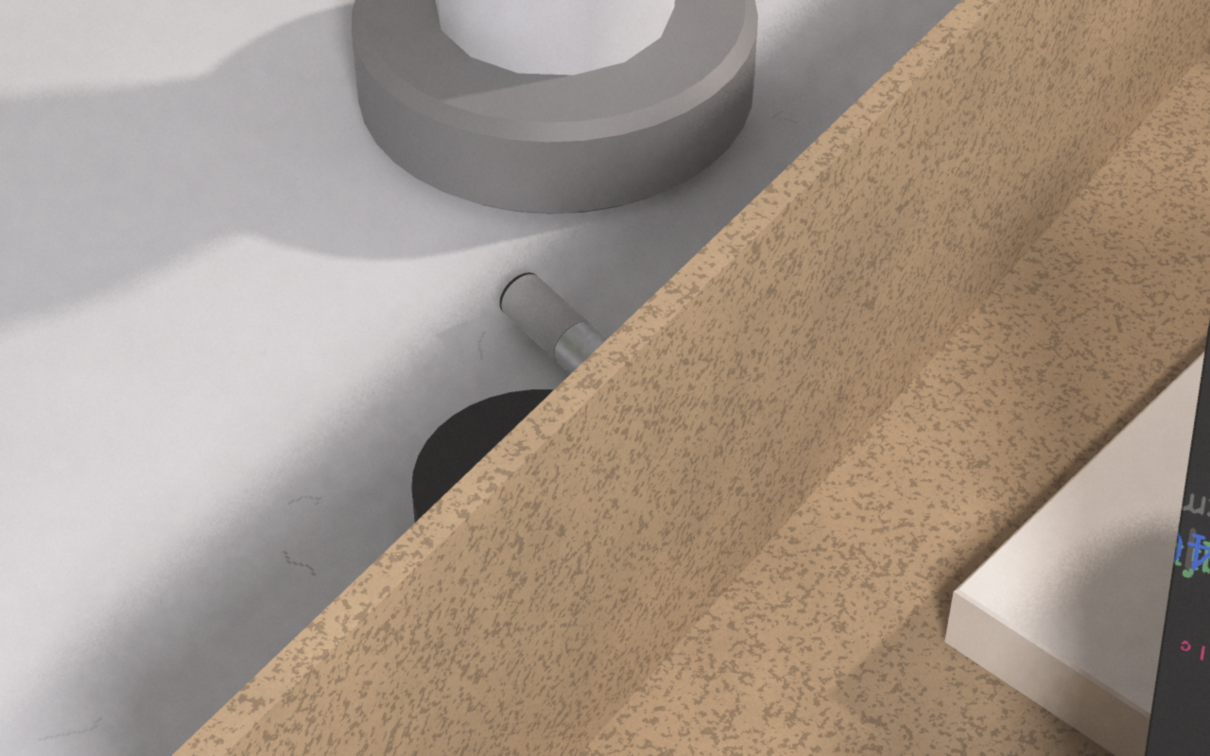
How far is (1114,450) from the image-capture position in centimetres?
56.7

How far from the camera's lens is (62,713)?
0.539 m

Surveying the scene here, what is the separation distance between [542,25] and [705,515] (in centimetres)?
18.6

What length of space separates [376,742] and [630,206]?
27.3 centimetres

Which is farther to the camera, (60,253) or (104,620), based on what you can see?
(60,253)

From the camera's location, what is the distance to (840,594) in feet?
1.841

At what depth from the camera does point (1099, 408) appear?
607 mm

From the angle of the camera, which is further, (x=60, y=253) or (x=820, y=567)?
(x=60, y=253)

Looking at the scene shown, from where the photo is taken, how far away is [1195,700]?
42.5 cm

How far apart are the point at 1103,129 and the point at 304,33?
0.260 meters

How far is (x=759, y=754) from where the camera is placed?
527 mm

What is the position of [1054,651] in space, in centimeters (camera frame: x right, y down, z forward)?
(10.6, 6.4, 52.2)

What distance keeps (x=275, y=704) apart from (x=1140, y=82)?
0.386 meters

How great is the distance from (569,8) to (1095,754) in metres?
0.260

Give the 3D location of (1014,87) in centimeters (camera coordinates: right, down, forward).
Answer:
(10.7, -7.6, 58.0)

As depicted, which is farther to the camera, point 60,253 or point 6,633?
point 60,253

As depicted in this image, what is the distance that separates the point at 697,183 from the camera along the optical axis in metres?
0.679

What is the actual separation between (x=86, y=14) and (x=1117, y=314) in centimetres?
35.1

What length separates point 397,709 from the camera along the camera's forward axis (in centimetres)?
43.5

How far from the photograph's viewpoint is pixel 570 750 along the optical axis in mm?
521

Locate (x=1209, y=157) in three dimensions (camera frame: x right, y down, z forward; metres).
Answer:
(0.186, -0.068, 0.683)
